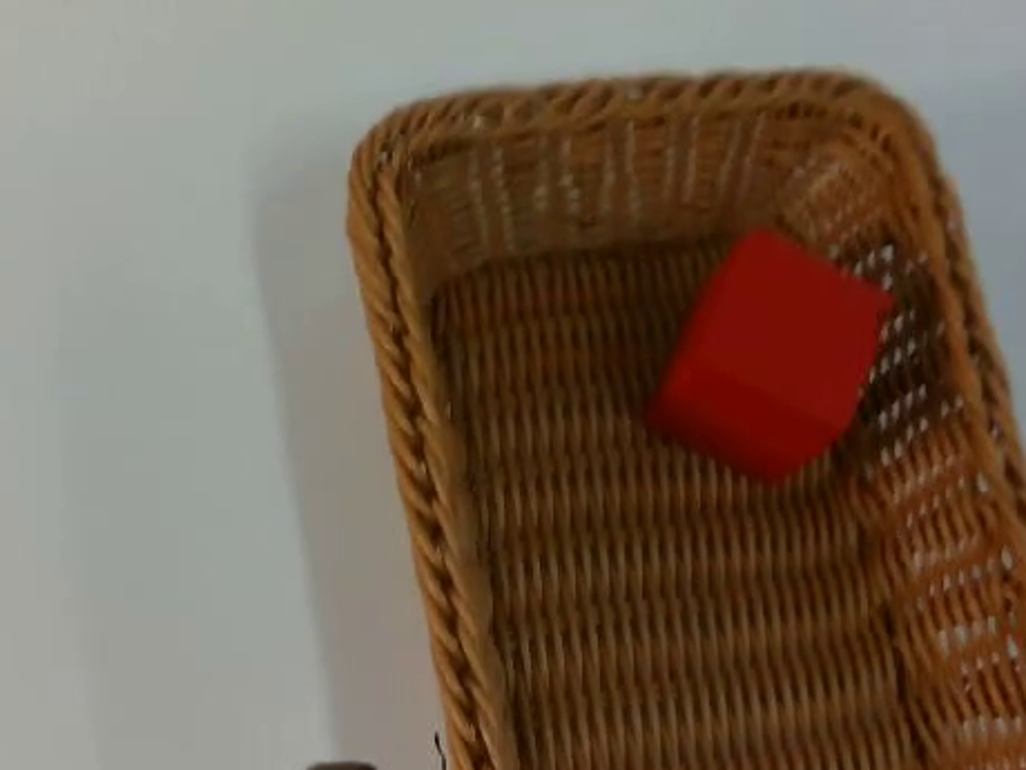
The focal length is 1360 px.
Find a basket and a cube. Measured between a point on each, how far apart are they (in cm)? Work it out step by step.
Basket: at (779, 733), depth: about 41.8 cm
Cube: at (770, 367), depth: about 39.7 cm
Difference across the image: about 11.0 cm
Depth difference = 41.8 - 39.7 = 2.1 cm
Straight-line distance = sqrt(difference across the image^2 + depth difference^2) = sqrt(11.0^2 + 2.1^2) = 11.2 cm
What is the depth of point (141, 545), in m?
0.43
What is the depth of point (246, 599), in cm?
42.4
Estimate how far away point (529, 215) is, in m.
0.45
